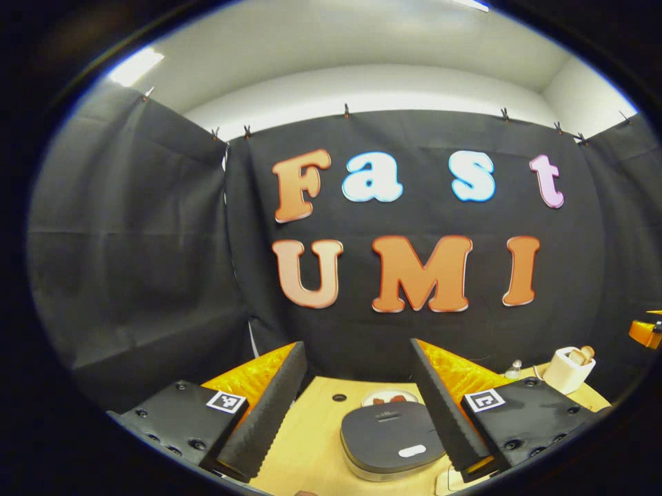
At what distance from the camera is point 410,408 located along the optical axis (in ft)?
1.230

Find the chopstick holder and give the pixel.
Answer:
(567, 370)

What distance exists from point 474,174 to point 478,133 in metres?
0.254

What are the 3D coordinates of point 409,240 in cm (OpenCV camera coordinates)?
(28.4, -3.0, 76.0)

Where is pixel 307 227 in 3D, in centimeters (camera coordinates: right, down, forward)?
(-9.6, -9.5, 90.0)

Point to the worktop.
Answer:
(312, 441)

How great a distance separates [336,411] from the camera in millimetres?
593

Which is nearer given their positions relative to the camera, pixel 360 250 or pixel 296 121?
pixel 360 250

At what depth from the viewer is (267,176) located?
0.971 meters

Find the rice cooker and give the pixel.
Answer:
(392, 441)

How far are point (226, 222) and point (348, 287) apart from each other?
709 millimetres

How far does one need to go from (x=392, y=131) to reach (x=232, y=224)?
0.888 m

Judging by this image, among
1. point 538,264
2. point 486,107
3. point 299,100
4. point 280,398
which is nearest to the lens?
point 280,398

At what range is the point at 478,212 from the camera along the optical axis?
686 mm

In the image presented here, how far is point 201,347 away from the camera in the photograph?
2.240 ft

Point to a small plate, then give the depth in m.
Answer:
(389,397), 0.633 m

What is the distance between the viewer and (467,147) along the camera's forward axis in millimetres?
696

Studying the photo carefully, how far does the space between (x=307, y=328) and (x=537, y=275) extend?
1.047 metres

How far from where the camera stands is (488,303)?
664 millimetres

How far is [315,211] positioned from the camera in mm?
888

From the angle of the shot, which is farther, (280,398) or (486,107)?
(486,107)
